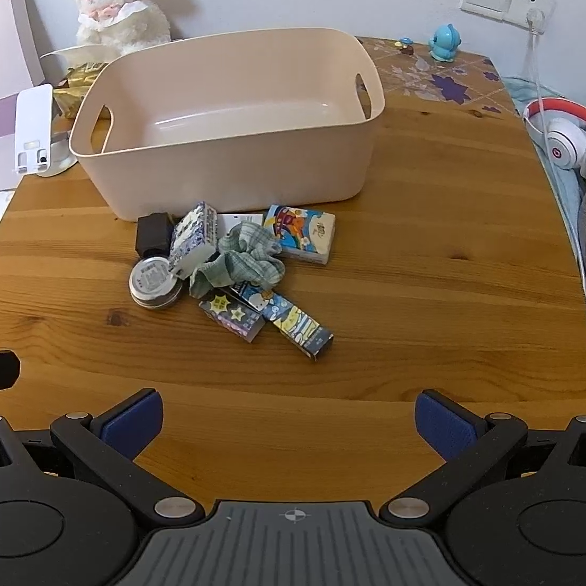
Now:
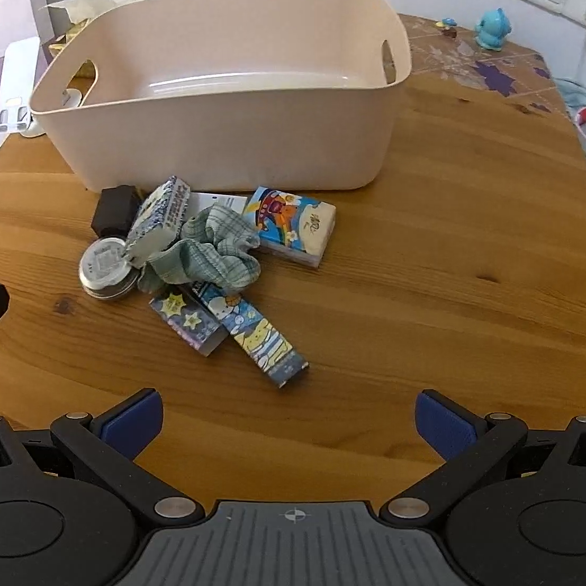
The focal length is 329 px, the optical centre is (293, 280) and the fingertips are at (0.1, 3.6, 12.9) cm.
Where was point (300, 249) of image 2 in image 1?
[313, 251]
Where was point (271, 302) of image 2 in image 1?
[295, 294]
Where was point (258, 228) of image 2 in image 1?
[278, 238]
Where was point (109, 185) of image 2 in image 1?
[142, 213]
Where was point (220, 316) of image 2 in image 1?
[259, 308]
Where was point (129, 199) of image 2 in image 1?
[165, 224]
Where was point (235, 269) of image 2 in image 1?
[268, 270]
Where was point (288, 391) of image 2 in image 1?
[318, 360]
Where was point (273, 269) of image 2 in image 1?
[292, 269]
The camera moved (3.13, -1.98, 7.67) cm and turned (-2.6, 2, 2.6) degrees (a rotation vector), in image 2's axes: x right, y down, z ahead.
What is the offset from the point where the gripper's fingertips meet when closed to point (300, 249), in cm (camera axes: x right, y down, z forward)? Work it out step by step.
Same point in image 1: (313, 251)
Lens distortion: small
Corrected for the turn = (313, 251) rotated by (2.6, -2, -2.6) degrees = (300, 235)
Disparity in y = 235 - 249 = -14 px
Pixels from centre = 235 - 280 = -45 px
Depth = (focal length · move down - pixels from centre · move ahead) / disparity = (329 · (-1.98) - (-45) · 7.67) / (-14) = (-651.42 - (-345.15)) / (-14) = -306.27 / (-14) = 21.9 cm
Right of the camera = (x - centre x) · depth / focal length = (300 - 293) · 21.9 / 329 = 0.5 cm
Down from the camera = (y - centre y) · depth / focal length = (249 - 280) · 21.9 / 329 = -2.1 cm
From the fingertips = (right, down, depth) - fingertips = (0.5, -2.1, 21.9) - (0.1, 3.6, 12.9) = (0.4, -5.7, 9.0) cm
Between the fingers? no
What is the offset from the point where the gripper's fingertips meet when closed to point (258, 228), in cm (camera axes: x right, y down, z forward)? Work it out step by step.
Same point in image 1: (278, 238)
Lens distortion: small
Corrected for the turn = (278, 238) rotated by (2.6, -2, -2.6) degrees = (264, 224)
Disparity in x = 264 - 258 = 6 px, too small to triangulate
Depth by eye ≈ 22.5 cm
Right of the camera = (x - centre x) · depth / focal length = (258 - 293) · 22.5 / 329 = -2.4 cm
Down from the camera = (y - centre y) · depth / focal length = (228 - 280) · 22.5 / 329 = -3.6 cm
From the fingertips = (right, down, depth) - fingertips = (-2.4, -3.6, 22.5) - (0.1, 3.6, 12.9) = (-2.5, -7.2, 9.6) cm
Between the fingers? no
